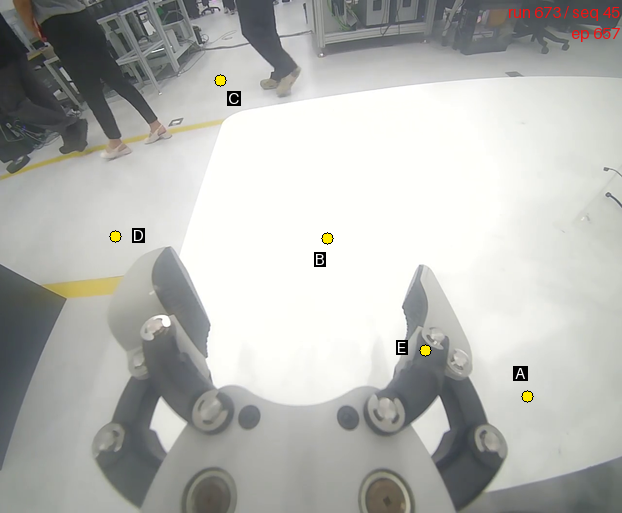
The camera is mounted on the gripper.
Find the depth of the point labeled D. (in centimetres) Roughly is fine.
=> Around 140 centimetres
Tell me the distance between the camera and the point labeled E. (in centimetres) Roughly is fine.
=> Around 7 centimetres
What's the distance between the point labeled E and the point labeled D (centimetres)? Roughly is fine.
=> Around 179 centimetres
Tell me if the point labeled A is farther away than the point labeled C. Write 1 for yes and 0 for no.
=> 0
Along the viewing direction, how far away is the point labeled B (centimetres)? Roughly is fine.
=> Around 27 centimetres
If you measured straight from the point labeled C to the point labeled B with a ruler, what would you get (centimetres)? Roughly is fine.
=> Around 309 centimetres
